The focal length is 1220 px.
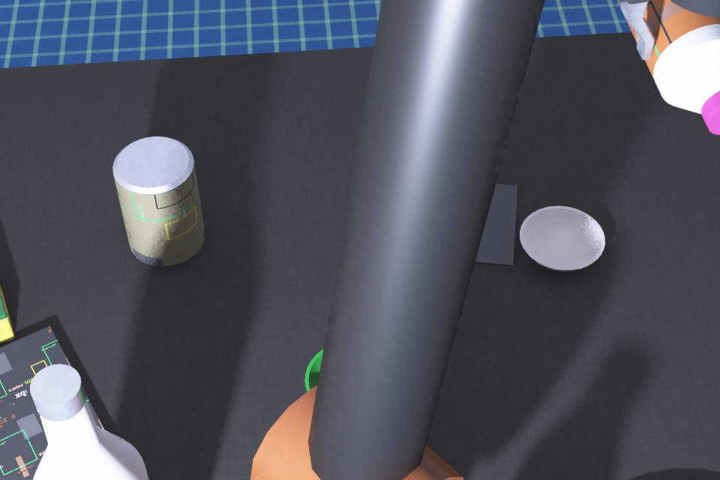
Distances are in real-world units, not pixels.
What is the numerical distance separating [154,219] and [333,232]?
0.18m

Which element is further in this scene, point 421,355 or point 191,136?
point 191,136

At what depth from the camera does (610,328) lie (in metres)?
1.12

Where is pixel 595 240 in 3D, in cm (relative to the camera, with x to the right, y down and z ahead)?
(22.8, 0.0, 117.7)

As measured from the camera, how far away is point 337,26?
2.55m

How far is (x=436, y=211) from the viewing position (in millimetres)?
617

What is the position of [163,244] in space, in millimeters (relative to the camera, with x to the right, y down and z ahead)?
(-185, 4, 1144)

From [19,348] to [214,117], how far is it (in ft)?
1.15

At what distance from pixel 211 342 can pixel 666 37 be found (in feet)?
1.69

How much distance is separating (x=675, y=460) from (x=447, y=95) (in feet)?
1.89

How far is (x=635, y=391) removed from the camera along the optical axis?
1.08 meters

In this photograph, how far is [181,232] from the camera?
1141 mm

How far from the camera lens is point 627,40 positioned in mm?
1390

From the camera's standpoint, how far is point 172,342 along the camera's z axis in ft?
3.66

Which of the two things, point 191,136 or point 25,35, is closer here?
point 191,136

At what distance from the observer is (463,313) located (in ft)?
3.73

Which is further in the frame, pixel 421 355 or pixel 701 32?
pixel 701 32
